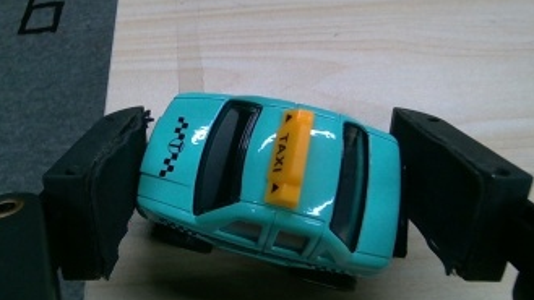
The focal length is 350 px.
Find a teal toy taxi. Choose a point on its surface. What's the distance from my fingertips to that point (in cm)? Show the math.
Where the fingertips would meet: at (268, 137), depth ≈ 11.4 cm
Teal toy taxi: at (270, 174), depth ≈ 7.0 cm
Forward = object depth - fingertip depth = 7.0 - 11.4 = -4.4 cm
Right of the fingertips ≈ -0.3 cm
Down from the fingertips ≈ 0.5 cm
Distance = sqrt(forward^2 + right^2 + down^2) = sqrt((-4.4)^2 + (-0.3)^2 + 0.5^2) = 4.4 cm
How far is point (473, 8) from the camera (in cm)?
14.8
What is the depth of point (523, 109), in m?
0.124
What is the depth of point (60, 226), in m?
0.065
